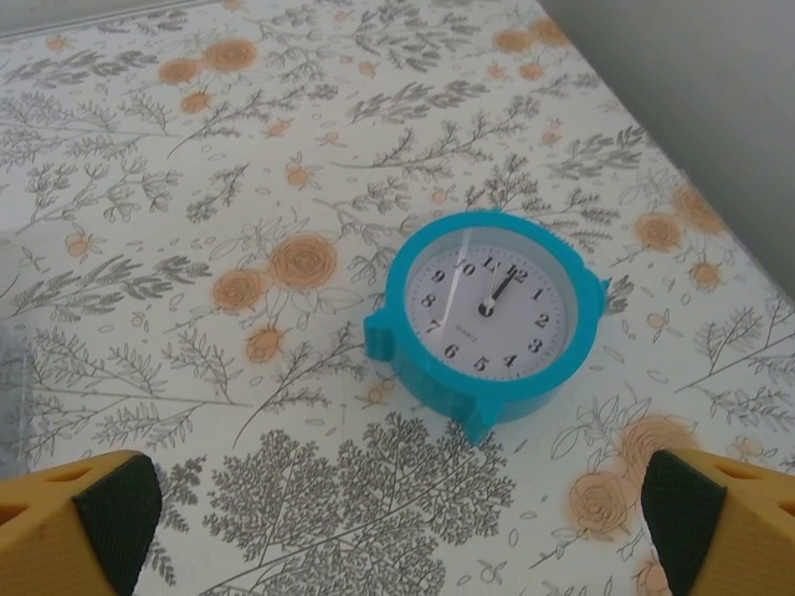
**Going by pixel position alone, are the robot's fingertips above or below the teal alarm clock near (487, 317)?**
below

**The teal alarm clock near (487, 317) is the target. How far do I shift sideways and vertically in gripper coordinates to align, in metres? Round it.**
right by 0.04 metres, down by 0.05 metres

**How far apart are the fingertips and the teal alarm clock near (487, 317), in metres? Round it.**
0.16 metres

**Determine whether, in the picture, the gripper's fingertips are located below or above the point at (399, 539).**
above

